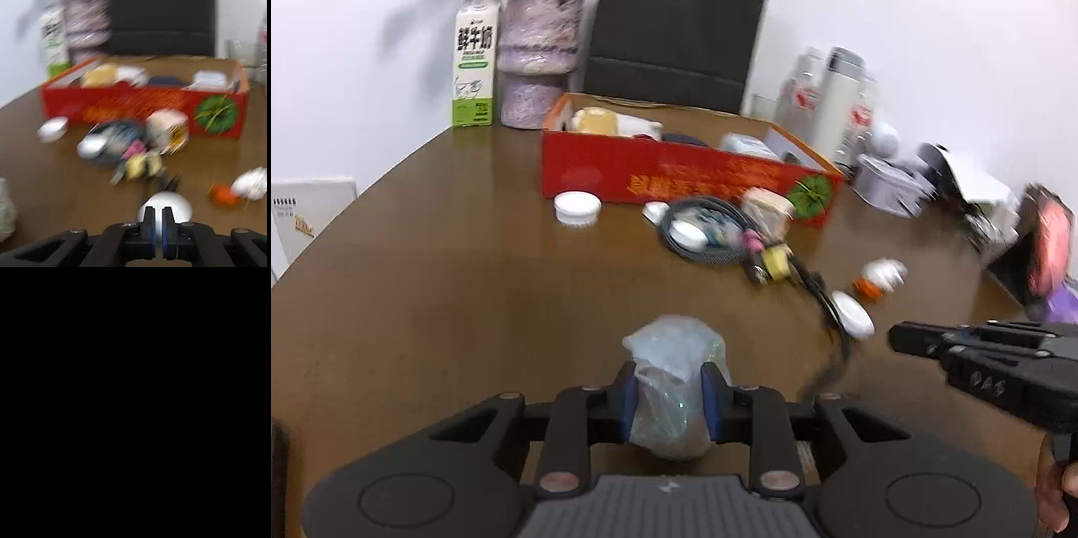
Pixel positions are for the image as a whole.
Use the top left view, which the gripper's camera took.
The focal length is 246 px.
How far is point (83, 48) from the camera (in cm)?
57.0
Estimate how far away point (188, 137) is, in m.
0.34
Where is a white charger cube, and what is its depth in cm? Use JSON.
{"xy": [169, 127], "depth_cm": 28.8}
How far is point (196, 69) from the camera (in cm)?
49.0
